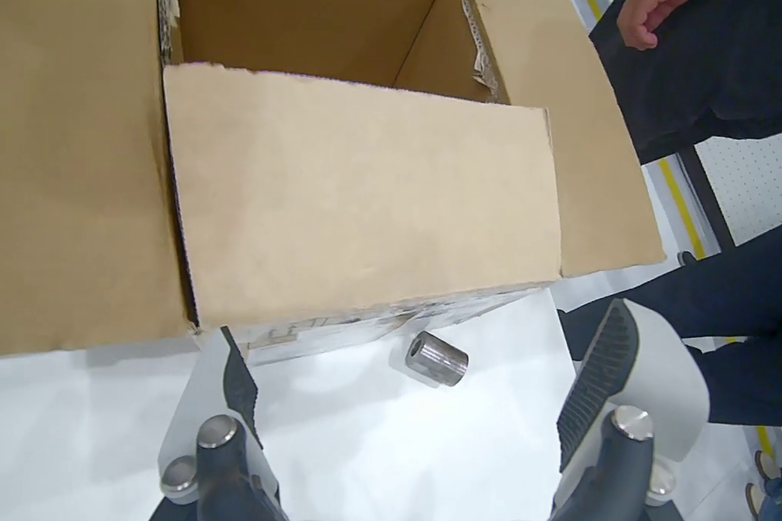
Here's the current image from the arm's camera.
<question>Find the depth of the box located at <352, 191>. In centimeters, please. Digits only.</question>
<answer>18.9</answer>
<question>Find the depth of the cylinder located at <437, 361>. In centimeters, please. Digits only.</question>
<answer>33.9</answer>
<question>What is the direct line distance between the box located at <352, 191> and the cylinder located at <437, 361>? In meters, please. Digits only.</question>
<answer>0.195</answer>
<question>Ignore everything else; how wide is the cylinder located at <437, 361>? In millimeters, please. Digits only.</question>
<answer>36</answer>
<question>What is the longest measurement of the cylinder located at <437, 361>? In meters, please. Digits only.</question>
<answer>0.056</answer>
